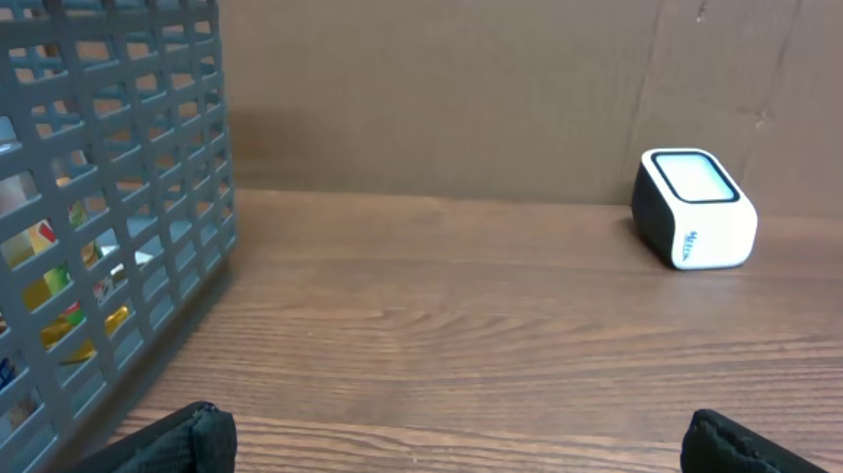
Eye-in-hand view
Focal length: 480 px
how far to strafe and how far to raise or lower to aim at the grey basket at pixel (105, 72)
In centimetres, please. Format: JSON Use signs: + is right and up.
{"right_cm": -17.5, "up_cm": 5.5}
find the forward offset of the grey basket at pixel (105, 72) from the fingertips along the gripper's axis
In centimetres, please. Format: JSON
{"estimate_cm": 18.2}
